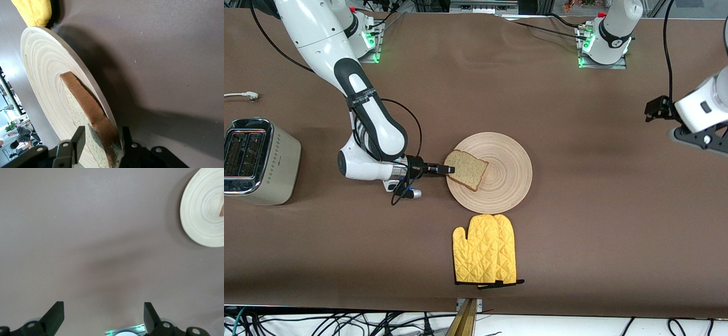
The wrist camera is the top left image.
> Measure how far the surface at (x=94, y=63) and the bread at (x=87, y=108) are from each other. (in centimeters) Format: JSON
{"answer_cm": 7.5}
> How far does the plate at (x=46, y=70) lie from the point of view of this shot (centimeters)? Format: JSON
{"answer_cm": 26.4}
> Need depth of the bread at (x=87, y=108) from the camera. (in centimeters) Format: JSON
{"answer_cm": 14.2}
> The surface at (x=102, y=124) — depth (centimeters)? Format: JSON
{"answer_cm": 13.4}
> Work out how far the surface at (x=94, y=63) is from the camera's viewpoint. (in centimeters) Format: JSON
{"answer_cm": 19.3}
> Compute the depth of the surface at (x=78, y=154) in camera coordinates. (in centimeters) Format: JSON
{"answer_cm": 13.1}
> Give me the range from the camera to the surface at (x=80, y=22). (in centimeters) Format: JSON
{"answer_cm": 18.0}
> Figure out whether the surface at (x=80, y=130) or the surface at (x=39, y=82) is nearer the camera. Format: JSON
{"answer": "surface at (x=80, y=130)"}
